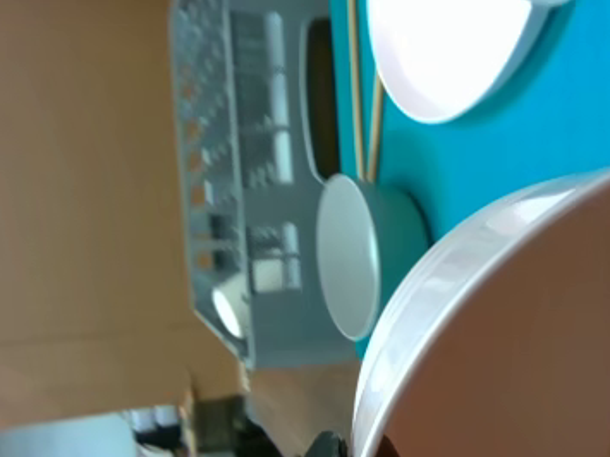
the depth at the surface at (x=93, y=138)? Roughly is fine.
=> Approx. 0.97 m
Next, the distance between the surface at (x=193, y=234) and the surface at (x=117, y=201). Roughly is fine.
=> Approx. 0.15 m
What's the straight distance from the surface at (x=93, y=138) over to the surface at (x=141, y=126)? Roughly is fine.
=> Approx. 0.08 m
